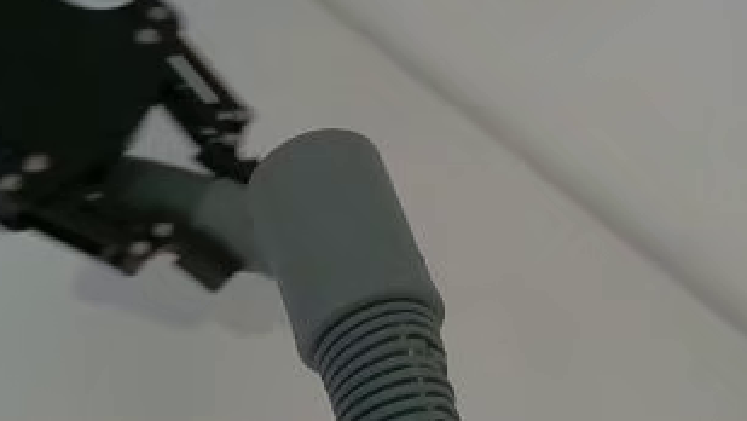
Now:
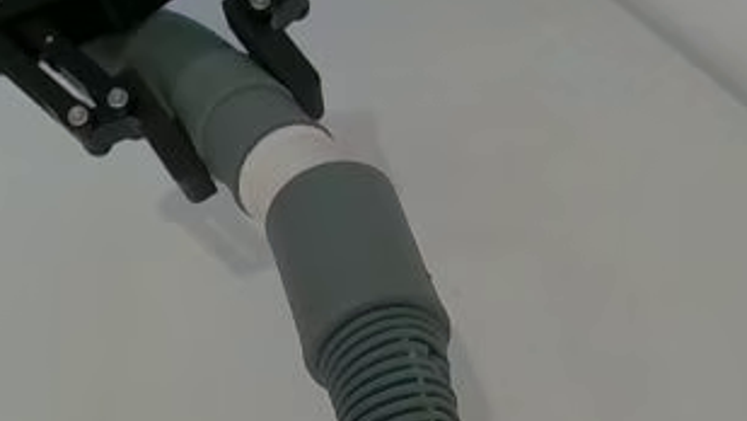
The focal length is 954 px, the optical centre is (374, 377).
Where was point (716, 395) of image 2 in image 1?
[476, 403]
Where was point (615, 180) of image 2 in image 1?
hidden
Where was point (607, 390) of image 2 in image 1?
hidden
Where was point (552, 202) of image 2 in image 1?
hidden
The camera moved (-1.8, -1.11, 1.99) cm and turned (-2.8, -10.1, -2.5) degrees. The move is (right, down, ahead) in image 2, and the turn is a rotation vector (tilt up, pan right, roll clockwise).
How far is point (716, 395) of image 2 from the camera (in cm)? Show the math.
Same point in image 1: (476, 403)
Lens distortion: small
With the camera's turn undone = (476, 403) rotated by (2.8, 10.1, 2.5) degrees = (651, 365)
Shift in x = 651 − 716 = -65 px
Pixels from centre = 651 − 374 = 277 px
Depth = (focal length × move right − pixels from centre × move ahead) ÷ shift = (954 × (-1.8) − 277 × 1.99) ÷ (-65) = (-1717.2 − 551.23) ÷ (-65) = -2268.43 ÷ (-65) = 34.9 cm
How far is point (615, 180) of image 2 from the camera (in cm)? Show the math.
Same point in image 1: hidden, so can't triangulate
Estimated depth ≈ 41.6 cm
